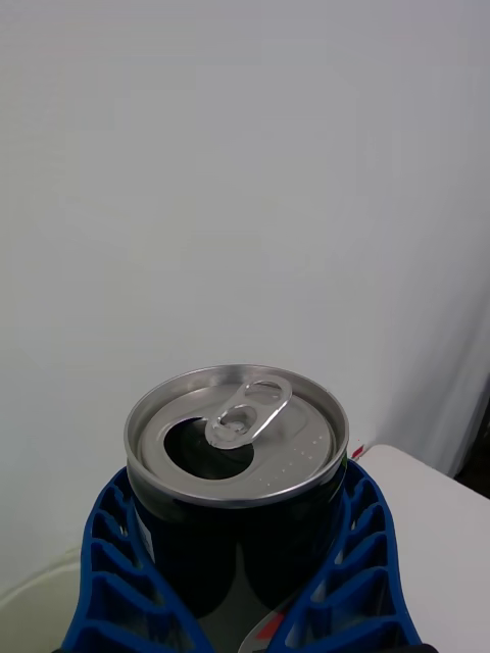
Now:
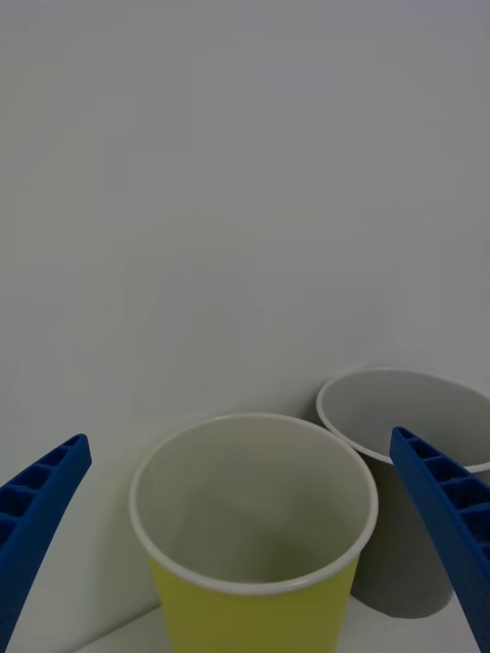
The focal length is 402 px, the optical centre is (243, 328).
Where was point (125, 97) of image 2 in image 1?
out of view
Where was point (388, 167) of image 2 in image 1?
[251, 242]
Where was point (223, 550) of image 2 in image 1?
out of view
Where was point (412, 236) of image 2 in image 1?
[282, 310]
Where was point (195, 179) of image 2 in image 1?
out of view
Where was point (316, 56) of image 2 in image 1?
[144, 115]
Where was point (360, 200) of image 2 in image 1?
[217, 285]
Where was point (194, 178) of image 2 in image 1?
out of view
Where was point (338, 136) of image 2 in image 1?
[183, 215]
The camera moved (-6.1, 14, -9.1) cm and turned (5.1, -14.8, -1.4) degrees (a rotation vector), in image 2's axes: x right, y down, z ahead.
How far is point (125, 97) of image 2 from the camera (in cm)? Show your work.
Same point in image 1: out of view, so can't triangulate
Depth ≈ 30.8 cm
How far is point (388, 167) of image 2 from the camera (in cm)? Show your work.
Same point in image 1: (251, 242)
Lens distortion: small
With the camera's turn undone = (251, 242) rotated by (-5.1, 14.8, 1.4) degrees = (359, 278)
Parallax in y = 278 - 167 = 111 px
Pixels from centre = 278 - 328 = -50 px
Depth = (focal length × move down - pixels from centre × move ahead) / parallax = (402 × 14 - (-50) × (-9.1)) / 111 = (5628 - 455) / 111 = 5173 / 111 = 46.6 cm
